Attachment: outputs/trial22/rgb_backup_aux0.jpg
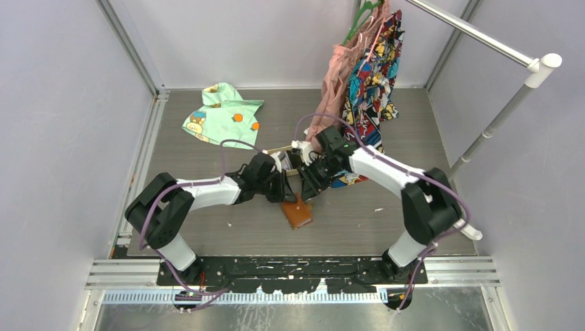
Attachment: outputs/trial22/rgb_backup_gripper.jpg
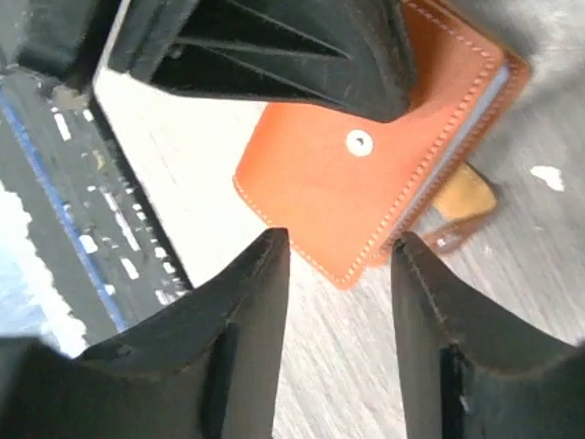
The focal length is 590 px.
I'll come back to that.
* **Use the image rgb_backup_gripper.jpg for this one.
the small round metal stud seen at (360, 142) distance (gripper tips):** 2 inches
